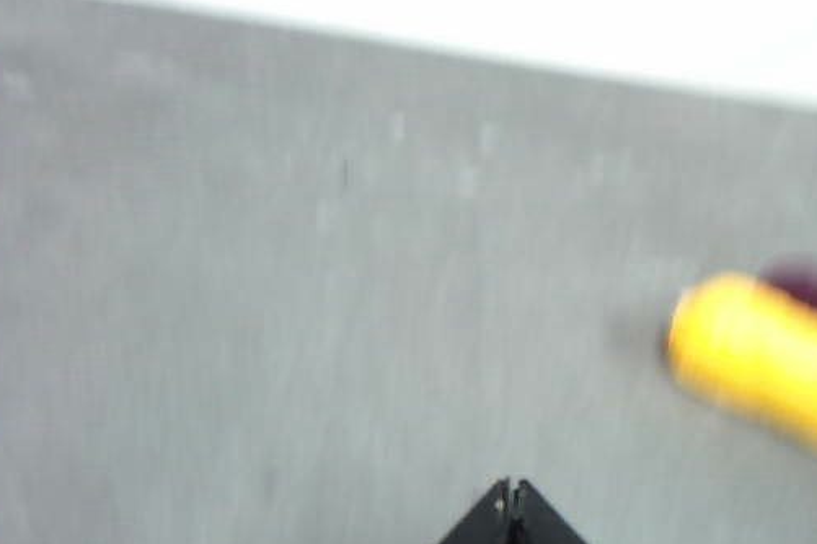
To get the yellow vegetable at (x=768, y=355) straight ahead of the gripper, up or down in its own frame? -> down
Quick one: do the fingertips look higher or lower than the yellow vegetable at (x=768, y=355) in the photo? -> lower
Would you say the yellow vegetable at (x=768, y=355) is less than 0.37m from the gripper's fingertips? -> yes
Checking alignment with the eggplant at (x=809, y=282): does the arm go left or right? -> right
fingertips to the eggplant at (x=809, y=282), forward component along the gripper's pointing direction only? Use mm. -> ~246mm
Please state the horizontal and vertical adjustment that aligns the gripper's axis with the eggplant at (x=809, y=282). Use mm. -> 149mm right, then 24mm down
